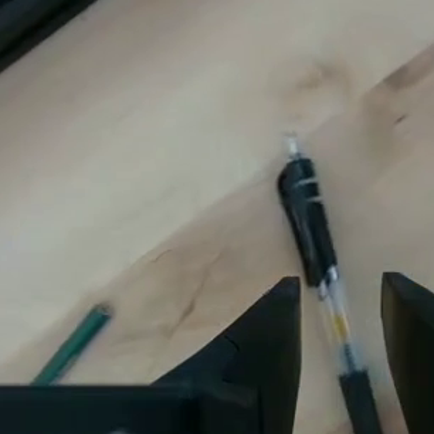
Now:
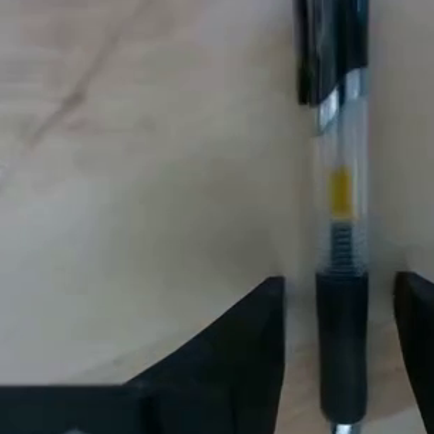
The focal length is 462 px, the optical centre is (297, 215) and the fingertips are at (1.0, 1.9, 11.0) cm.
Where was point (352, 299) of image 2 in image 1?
[361, 384]
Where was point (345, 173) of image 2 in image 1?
[339, 316]
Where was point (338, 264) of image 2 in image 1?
[350, 367]
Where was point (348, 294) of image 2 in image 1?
[358, 381]
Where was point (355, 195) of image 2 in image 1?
[347, 326]
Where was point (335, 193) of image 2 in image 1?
[337, 330]
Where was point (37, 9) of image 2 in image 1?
[166, 269]
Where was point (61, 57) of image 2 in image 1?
[180, 290]
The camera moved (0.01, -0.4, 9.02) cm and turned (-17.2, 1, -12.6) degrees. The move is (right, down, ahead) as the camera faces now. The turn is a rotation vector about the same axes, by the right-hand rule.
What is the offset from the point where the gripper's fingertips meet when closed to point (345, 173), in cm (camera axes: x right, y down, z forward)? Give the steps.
In image 1: (339, 316)
Lens distortion: small, but the parallax is too slight for a reliable depth
Depth ≈ 9.7 cm
Right of the camera = (x − centre x) × depth / focal length = (345 − 297) × 9.7 / 462 = 1.0 cm
Down from the camera = (y − centre y) × depth / focal length = (173 − 215) × 9.7 / 462 = -0.9 cm
Offset = (right, down, depth) − fingertips = (1.0, -0.9, 9.7) − (1.0, 1.9, 11.0) = (0.0, -2.8, -1.3) cm
Between the fingers? no
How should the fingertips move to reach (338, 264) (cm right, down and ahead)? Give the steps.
In image 1: (350, 367)
Lens distortion: small
Without the rotation = (350, 367) rotated by (17.2, -1, 12.6) degrees = (321, 231)
Disparity in y = 231 − 264 = -33 px
Pixels from centre = 231 − 215 = 16 px
Depth = (focal length × move down − pixels from centre × move ahead) / disparity = (462 × (-0.4) − 16 × 9.02) / (-33) = (-184.8 − 144.32) / (-33) = -329.12 / (-33) = 10.0 cm
Right of the camera = (x − centre x) × depth / focal length = (338 − 297) × 10.0 / 462 = 0.9 cm
Down from the camera = (y − centre y) × depth / focal length = (264 − 215) × 10.0 / 462 = 1.1 cm
Offset = (right, down, depth) − fingertips = (0.9, 1.1, 10.0) − (1.0, 1.9, 11.0) = (-0.1, -0.8, -1.0) cm
Between the fingers? maybe
